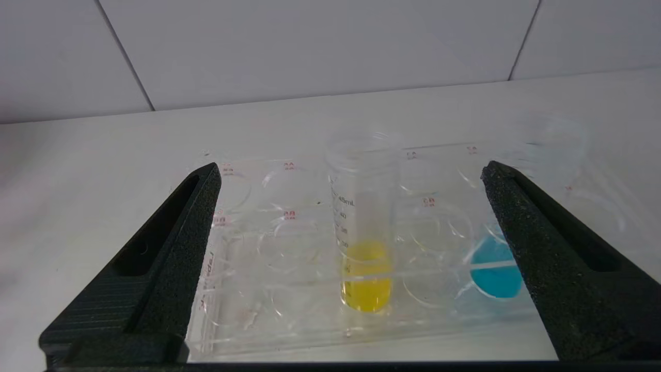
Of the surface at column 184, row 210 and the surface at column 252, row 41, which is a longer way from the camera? The surface at column 252, row 41
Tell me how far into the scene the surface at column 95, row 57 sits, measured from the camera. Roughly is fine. 32cm
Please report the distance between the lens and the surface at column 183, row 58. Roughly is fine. 33cm
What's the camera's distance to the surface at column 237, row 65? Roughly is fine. 34cm
